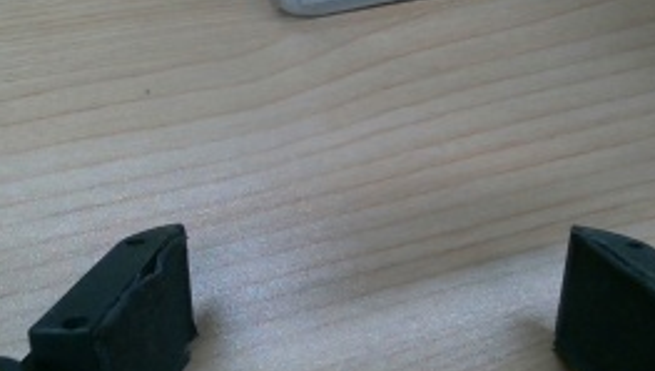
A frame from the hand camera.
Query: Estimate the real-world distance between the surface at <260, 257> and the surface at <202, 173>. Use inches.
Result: approximately 1.0 in
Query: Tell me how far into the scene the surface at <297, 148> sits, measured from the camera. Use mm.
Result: approximately 128 mm
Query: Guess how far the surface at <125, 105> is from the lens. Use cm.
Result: approximately 13.5 cm
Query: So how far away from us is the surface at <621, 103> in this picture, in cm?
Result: approximately 13.7 cm
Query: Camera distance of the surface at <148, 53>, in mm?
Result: approximately 145 mm
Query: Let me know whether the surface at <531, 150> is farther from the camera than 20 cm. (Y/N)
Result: N
